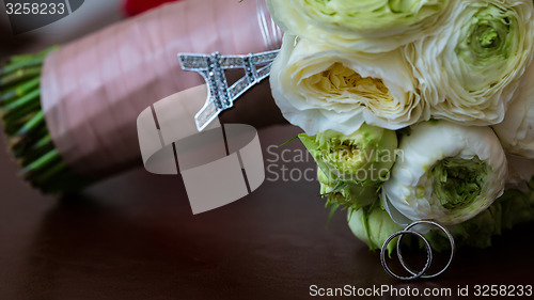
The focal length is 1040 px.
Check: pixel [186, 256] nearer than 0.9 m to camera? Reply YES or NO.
YES
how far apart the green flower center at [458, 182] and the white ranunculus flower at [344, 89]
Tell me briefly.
Around 0.056 m, point to point.
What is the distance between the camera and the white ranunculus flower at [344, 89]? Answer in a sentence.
The camera is 0.383 m from the white ranunculus flower at [344, 89].
